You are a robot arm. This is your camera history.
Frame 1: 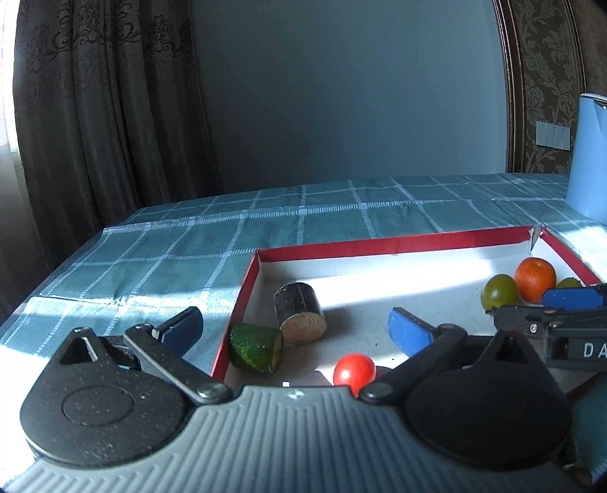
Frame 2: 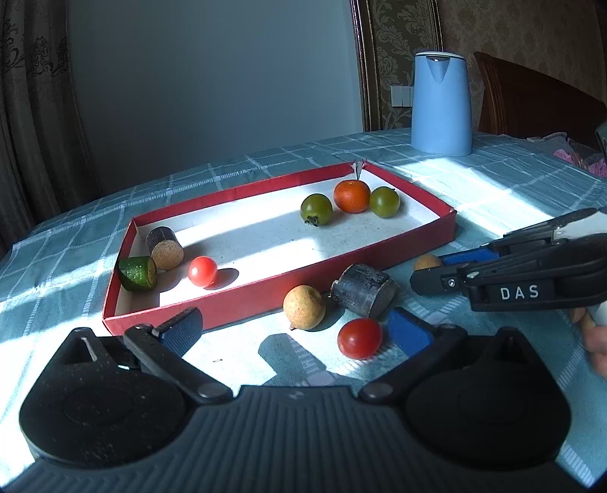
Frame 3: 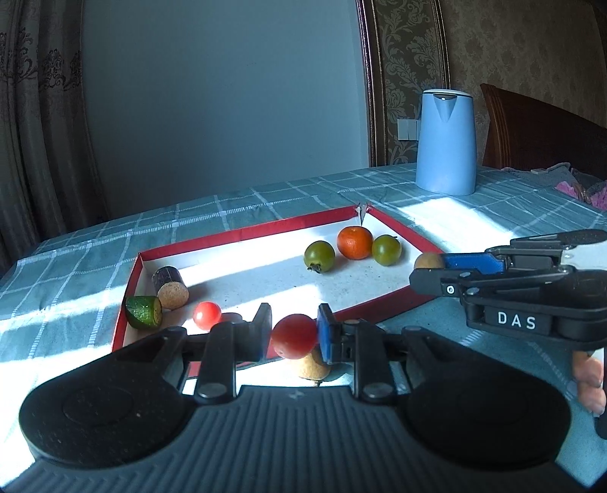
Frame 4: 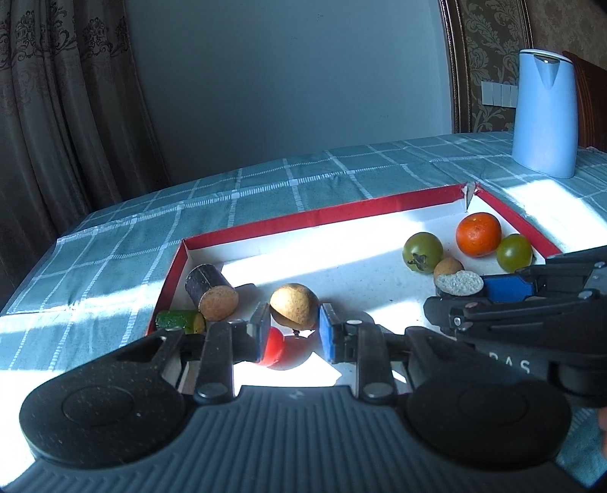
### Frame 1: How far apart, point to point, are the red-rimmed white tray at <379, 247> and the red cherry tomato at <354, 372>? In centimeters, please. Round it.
14 centimeters

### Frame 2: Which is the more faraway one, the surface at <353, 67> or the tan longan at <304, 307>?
The surface at <353, 67>

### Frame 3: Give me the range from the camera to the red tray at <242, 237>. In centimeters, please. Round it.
36 centimeters

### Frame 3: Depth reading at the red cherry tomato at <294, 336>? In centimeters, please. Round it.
14 centimeters

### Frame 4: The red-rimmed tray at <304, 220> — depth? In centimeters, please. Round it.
28 centimeters

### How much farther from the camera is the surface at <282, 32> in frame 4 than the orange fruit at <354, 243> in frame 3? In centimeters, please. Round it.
52 centimeters

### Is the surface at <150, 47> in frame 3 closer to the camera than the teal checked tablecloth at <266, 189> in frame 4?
No

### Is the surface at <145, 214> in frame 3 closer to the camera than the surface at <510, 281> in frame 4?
No

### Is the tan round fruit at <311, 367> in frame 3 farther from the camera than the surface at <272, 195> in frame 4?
No

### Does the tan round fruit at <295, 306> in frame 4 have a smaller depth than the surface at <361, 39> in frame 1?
Yes

